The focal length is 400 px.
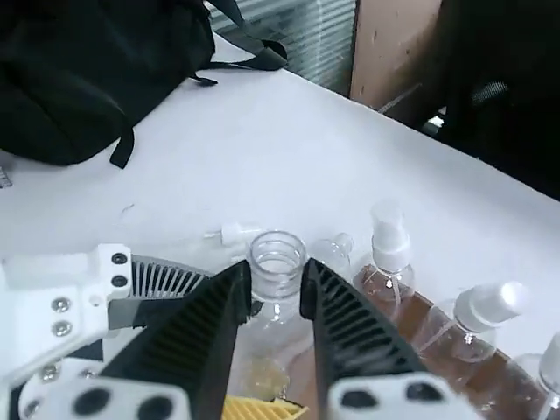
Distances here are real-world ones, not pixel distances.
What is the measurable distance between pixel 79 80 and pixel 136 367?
432 millimetres

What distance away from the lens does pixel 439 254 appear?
0.361 meters

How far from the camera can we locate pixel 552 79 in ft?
1.429

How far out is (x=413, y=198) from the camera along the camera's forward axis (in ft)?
1.333

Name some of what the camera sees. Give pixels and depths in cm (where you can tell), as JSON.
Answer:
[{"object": "black bag", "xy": [88, 71], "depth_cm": 44.4}, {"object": "slatted blind", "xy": [293, 26]}, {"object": "brown wooden panel", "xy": [389, 48]}]

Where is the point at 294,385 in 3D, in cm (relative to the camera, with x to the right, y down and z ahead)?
(1.4, 12.9, 28.6)

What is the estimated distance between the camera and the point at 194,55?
56.3 centimetres

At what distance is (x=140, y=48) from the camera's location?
0.496m

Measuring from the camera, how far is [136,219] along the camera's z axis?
396mm

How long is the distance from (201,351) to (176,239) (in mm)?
298

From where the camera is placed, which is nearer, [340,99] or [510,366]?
[510,366]

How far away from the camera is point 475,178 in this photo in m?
0.420

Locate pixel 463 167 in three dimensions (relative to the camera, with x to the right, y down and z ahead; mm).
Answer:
(204, -42, 432)

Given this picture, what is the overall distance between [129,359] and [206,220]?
1.023 feet

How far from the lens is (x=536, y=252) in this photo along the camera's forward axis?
14.12 inches

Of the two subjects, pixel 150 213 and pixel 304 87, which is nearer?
pixel 150 213

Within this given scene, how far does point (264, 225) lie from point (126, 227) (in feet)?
0.443

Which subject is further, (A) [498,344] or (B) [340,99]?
(B) [340,99]
